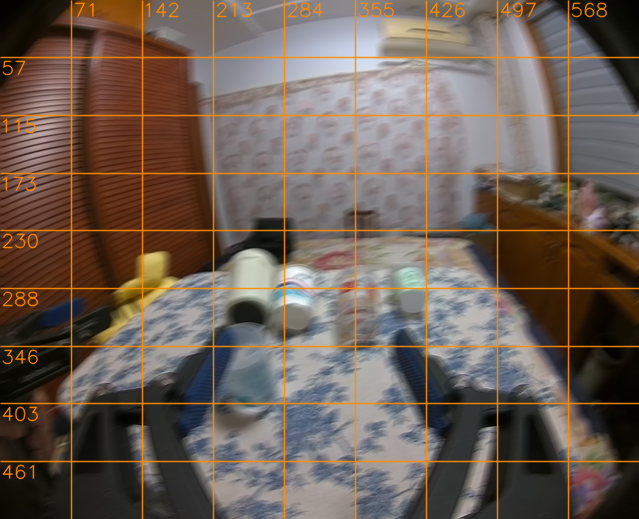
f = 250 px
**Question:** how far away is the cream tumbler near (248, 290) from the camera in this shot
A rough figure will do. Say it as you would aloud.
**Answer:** thirty-three centimetres

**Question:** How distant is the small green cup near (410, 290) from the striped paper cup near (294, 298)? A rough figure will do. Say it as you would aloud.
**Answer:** sixteen centimetres

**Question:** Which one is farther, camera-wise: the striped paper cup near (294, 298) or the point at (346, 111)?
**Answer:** the point at (346, 111)

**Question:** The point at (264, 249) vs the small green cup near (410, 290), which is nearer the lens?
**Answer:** the small green cup near (410, 290)

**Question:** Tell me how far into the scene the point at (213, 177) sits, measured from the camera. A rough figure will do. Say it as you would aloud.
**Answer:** two hundred sixteen centimetres

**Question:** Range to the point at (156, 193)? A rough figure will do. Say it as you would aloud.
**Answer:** ninety-seven centimetres

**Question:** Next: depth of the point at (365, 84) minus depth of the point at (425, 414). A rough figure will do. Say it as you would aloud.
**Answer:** one hundred fifty-nine centimetres

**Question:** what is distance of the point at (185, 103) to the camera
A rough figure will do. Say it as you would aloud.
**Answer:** one hundred six centimetres

